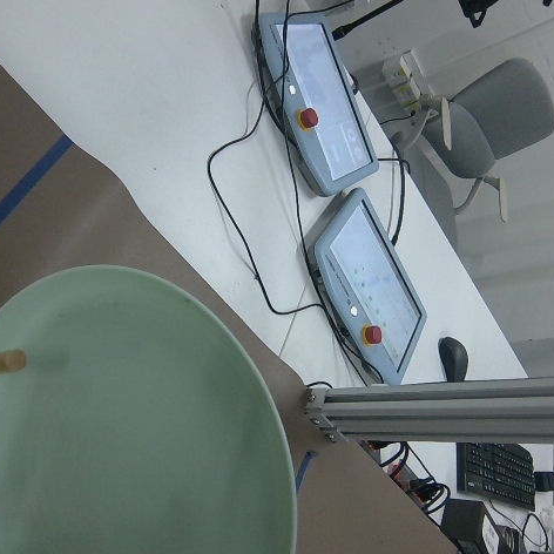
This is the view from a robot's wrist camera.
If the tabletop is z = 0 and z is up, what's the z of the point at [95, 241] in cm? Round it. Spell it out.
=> Zero centimetres.
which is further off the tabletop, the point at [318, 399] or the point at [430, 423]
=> The point at [430, 423].
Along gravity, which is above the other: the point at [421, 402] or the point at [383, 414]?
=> The point at [421, 402].
